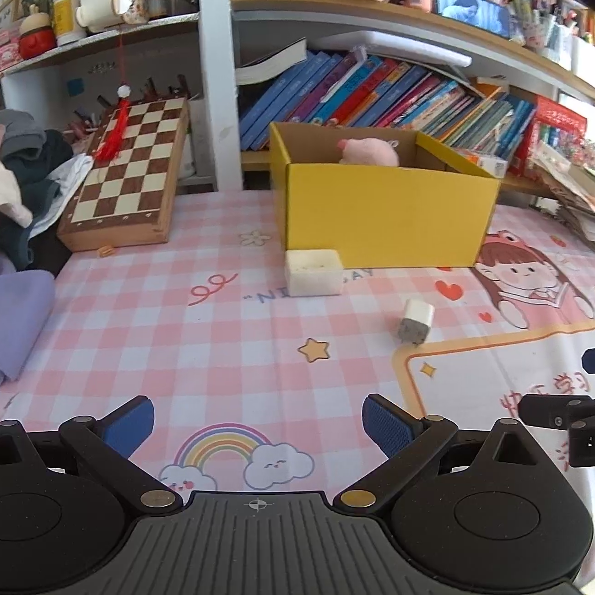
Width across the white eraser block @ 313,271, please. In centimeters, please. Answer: Roughly 5.3 cm.
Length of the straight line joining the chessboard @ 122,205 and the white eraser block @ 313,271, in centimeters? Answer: Roughly 24.7 cm.
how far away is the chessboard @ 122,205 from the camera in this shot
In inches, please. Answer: Roughly 14.9 in.
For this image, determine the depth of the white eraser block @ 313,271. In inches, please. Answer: Roughly 12.2 in.
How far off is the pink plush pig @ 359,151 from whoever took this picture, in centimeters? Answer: Roughly 39.1 cm.
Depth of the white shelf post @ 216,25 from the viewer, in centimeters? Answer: Roughly 34.0 cm.
